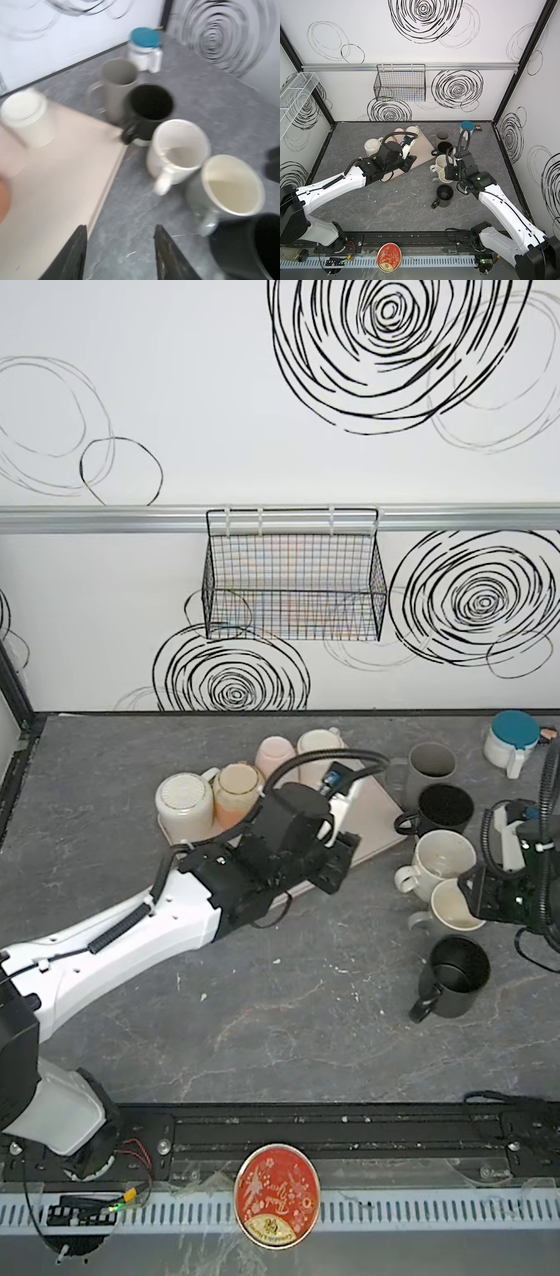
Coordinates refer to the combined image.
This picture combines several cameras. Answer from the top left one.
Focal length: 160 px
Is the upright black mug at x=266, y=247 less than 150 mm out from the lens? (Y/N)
N
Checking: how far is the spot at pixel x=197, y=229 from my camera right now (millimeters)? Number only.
297
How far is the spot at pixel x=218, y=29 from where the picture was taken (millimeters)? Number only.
558
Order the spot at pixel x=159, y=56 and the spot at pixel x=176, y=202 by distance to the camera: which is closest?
spot at pixel x=176, y=202
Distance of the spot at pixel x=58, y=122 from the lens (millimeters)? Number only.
356
